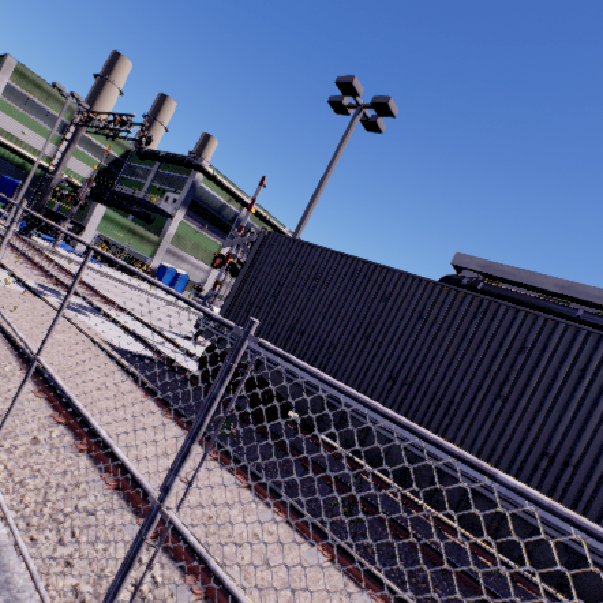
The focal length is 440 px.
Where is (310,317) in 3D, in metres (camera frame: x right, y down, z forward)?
(0.17, 0.34, 9.00)

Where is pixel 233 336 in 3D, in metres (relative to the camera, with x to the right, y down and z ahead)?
(-1.57, 0.82, 9.99)

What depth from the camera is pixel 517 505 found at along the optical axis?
19.0ft

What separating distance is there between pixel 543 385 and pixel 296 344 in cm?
443

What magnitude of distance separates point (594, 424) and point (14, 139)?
5972 centimetres

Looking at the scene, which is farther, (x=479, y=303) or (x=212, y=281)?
(x=212, y=281)

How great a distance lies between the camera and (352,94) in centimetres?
1418

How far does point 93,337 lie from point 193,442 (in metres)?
8.20

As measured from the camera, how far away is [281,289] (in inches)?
383

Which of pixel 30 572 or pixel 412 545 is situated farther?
pixel 412 545

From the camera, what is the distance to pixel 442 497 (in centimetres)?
642

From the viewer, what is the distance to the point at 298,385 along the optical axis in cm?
849

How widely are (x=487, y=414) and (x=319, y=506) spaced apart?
294 centimetres

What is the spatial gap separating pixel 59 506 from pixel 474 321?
6.22 metres

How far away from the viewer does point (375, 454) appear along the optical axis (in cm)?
718

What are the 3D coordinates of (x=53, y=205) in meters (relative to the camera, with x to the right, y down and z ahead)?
(-27.49, -10.55, 48.05)

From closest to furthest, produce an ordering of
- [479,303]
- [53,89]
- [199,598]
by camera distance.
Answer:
[199,598] → [479,303] → [53,89]

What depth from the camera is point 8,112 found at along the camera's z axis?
47987mm

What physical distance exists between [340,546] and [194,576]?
7.07ft

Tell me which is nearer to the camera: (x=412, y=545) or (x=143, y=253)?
(x=412, y=545)

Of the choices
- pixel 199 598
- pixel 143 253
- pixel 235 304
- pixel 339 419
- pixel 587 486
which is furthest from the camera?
pixel 143 253

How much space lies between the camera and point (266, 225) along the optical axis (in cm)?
5909

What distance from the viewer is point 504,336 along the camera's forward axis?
22.5 ft
